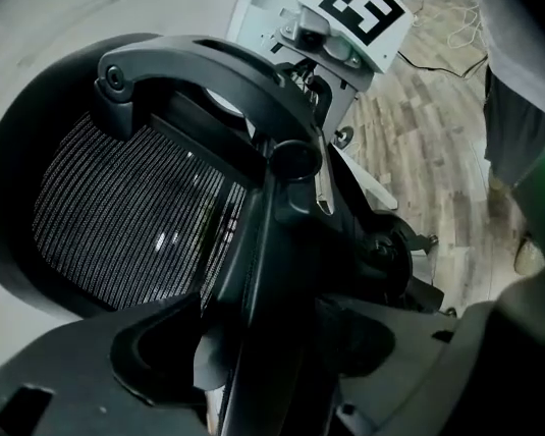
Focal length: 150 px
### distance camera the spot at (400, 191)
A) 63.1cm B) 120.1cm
B

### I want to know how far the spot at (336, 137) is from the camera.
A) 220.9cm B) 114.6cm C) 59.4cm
A

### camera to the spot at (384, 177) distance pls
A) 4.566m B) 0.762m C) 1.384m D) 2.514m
C

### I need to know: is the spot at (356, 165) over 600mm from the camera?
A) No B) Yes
B

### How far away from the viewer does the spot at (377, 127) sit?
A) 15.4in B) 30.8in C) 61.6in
C

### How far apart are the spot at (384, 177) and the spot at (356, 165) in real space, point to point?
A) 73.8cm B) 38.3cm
A

